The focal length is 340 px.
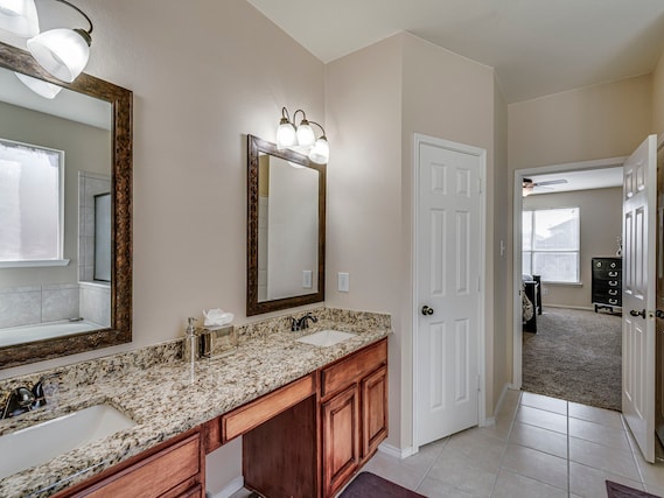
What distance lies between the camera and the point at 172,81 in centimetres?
159

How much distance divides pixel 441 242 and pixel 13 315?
2222 millimetres

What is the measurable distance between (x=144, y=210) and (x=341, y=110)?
1573mm

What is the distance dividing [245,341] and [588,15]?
2808 mm

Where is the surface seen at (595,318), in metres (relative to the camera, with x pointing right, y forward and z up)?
(4.79, 6.28, -1.27)

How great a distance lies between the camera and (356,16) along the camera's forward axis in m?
2.08

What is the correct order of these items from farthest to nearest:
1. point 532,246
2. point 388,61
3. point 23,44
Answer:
point 532,246 → point 388,61 → point 23,44

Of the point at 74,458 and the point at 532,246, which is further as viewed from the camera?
the point at 532,246

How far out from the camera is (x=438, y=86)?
242 cm

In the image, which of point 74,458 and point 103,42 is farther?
point 103,42

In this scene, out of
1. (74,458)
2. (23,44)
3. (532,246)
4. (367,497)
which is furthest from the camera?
(532,246)

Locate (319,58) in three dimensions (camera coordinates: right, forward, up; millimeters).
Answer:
(-95, 2510, 1387)

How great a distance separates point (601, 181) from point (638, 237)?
518 cm

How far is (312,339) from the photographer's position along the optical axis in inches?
81.1

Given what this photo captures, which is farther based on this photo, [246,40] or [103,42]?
[246,40]

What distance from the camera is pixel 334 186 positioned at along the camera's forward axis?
2.50m

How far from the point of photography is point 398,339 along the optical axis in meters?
2.23

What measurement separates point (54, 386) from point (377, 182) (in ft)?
6.34

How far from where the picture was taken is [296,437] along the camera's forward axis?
1720 mm

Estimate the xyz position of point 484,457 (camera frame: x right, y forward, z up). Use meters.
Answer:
(0.99, 2.22, -1.35)

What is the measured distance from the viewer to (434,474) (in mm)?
2064

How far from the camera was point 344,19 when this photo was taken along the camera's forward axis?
6.87 ft

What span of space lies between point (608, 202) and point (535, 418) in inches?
248
